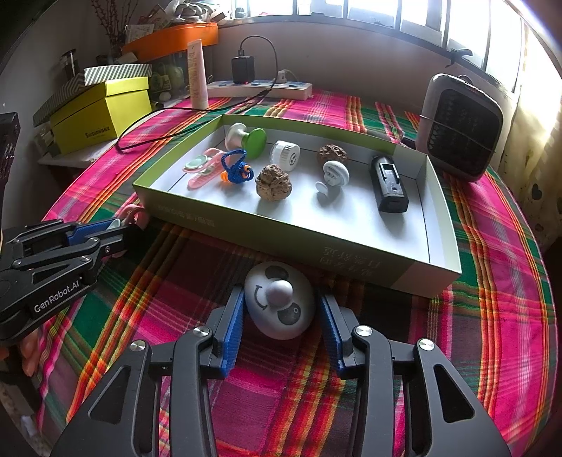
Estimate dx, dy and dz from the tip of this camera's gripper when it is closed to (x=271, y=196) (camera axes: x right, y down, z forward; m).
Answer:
(-0.007, -0.066, 0.031)

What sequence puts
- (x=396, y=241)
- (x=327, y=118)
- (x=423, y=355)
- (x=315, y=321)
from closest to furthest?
1. (x=423, y=355)
2. (x=315, y=321)
3. (x=396, y=241)
4. (x=327, y=118)

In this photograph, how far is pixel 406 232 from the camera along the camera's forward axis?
0.157 metres

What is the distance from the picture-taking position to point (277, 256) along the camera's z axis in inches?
5.57

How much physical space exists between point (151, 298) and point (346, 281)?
5.15 inches

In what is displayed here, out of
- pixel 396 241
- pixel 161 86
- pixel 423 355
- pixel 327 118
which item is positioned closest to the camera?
pixel 423 355

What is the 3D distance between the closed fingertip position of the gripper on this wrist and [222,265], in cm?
4.4

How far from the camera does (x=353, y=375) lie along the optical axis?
2.55 inches

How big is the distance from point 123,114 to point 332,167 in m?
0.437

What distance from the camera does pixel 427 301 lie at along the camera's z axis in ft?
0.394

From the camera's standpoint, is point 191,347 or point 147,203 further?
point 147,203

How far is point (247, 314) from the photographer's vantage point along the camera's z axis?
0.120 meters

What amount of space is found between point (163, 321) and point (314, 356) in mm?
94

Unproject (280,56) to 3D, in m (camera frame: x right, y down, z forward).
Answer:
(0.002, -0.498, 0.449)

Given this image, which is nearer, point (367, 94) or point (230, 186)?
point (230, 186)

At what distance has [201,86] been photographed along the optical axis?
30.9cm

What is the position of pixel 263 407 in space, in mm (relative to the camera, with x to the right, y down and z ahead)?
(-8, 90, 86)

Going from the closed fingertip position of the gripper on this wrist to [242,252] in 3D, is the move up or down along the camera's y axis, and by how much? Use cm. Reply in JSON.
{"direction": "up", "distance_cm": 2.5}

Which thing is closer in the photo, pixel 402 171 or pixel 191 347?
pixel 191 347

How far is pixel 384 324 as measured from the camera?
0.114 m

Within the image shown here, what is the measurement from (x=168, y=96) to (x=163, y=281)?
56.1 centimetres

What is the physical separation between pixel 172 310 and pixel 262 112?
0.316m

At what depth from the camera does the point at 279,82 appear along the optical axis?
0.381m

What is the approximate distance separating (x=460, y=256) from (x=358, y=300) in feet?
0.380

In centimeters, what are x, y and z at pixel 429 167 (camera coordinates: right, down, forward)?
(14.8, -6.7, 16.7)

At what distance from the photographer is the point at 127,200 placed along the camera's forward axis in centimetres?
18.6

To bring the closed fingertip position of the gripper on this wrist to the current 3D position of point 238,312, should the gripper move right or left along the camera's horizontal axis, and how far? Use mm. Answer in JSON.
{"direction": "left", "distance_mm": 20}
